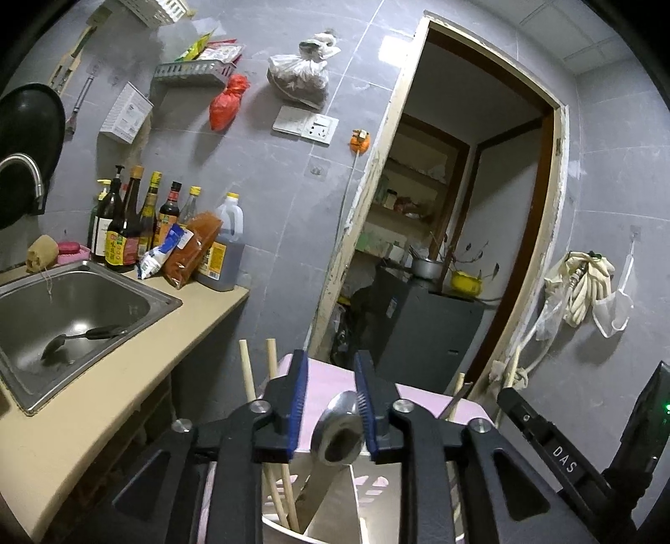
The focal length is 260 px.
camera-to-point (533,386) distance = 70.0 cm.
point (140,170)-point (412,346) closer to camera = Point (140,170).
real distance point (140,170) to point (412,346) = 124.8 cm.
